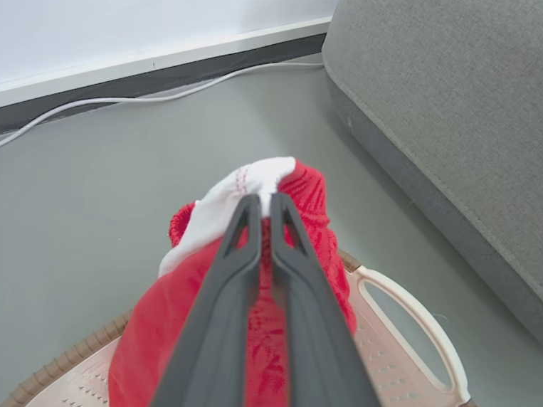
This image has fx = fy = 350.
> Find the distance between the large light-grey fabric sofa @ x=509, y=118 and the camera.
29.0 centimetres.
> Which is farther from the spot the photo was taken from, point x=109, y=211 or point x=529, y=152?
Point x=109, y=211.
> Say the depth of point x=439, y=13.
30.6 centimetres.
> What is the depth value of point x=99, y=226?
37.1 centimetres.
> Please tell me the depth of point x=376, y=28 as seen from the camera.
36.4 centimetres.
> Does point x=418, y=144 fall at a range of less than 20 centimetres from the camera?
Nope.
